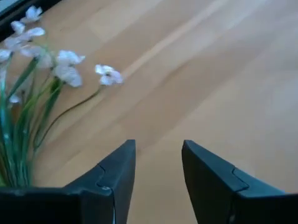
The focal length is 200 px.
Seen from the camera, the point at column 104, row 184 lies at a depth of 6.1 cm.
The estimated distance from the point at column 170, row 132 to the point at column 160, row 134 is 1.2 cm.
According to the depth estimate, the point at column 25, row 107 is 22.5 cm from the camera.
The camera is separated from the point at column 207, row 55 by 25.8 cm.
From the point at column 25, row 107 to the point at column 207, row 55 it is 22.7 cm.
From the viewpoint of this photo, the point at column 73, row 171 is 22.0 cm away.
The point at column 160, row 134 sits 23.3 cm from the camera.
